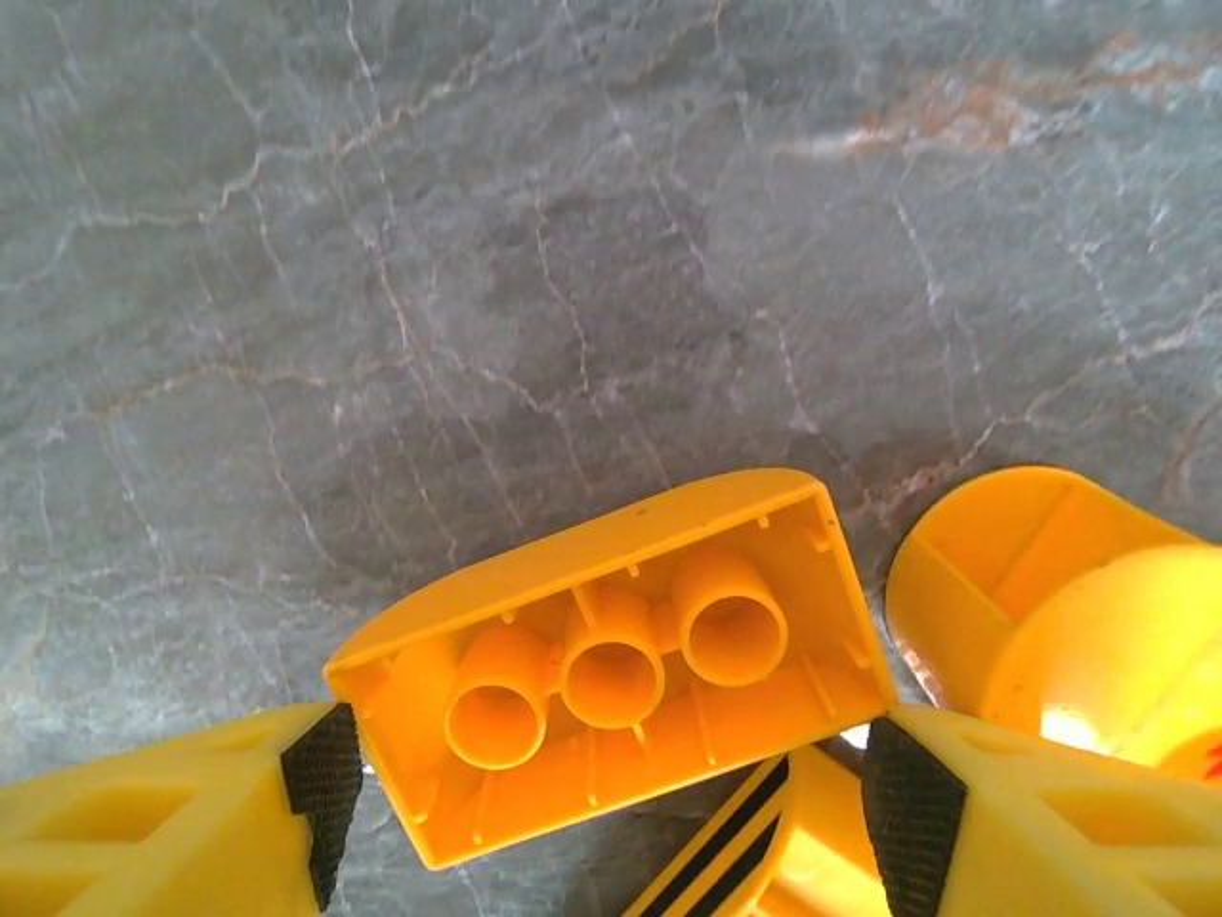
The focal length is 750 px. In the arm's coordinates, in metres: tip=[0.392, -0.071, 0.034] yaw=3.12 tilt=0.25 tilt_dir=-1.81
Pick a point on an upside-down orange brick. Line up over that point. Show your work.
Upside-down orange brick: at (611, 660)
Spot straight below the gripper: (611, 738)
Offset right in the image ~ 0.001 m
Offset up in the image ~ 0.007 m
Image right, in the arm's axes = (cos(yaw), sin(yaw)) = (cos(3.12), sin(3.12)) = (-1.000, 0.022)
Image up, in the arm's axes = (-sin(yaw), cos(yaw)) = (-0.022, -1.000)
Move = offset right * image right + offset up * image up = 0.001 * (-1.000, 0.022) + 0.007 * (-0.022, -1.000) = (-0.001, -0.007) m
Goal = tip + move = (0.392, -0.071) + (-0.001, -0.007) = (0.391, -0.078) m
Distance to move = sqrt((-0.001)**2 + (-0.007)**2) = 0.007 m
Lined up to begin with (within 0.02 m)? 0.007 < 0.02, so yes
